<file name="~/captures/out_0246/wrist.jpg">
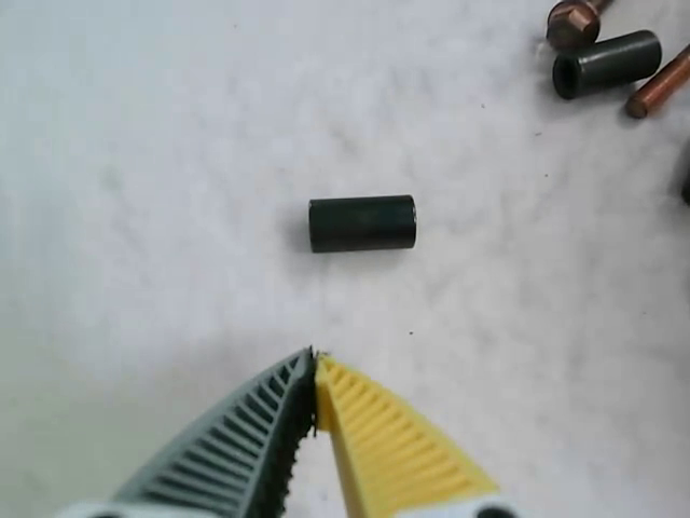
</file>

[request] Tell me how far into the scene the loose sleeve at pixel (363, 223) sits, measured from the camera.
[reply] 15.2 cm
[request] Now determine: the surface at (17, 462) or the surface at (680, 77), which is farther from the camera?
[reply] the surface at (680, 77)
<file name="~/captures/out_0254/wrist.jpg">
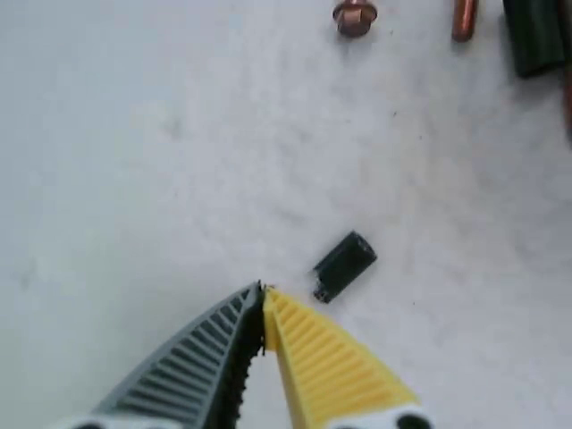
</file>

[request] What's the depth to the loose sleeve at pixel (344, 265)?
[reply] 18.7 cm
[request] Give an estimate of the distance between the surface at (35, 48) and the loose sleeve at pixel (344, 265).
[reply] 23.2 cm
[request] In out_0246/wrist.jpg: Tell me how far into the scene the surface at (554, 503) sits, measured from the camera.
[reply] 14.0 cm
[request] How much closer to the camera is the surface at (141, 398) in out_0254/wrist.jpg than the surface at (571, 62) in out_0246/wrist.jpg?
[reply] 9.1 cm
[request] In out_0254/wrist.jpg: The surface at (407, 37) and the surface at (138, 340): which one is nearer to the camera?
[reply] the surface at (407, 37)
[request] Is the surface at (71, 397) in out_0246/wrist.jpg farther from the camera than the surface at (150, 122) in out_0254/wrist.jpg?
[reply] no
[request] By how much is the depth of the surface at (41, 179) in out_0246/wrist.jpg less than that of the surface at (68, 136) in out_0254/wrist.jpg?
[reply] 7.3 cm
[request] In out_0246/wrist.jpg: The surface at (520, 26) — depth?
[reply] 19.4 cm
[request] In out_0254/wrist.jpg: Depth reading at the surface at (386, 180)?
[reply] 19.4 cm
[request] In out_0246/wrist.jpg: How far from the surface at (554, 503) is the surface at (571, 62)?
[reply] 14.5 cm
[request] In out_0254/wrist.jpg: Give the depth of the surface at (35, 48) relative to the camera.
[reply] 25.1 cm
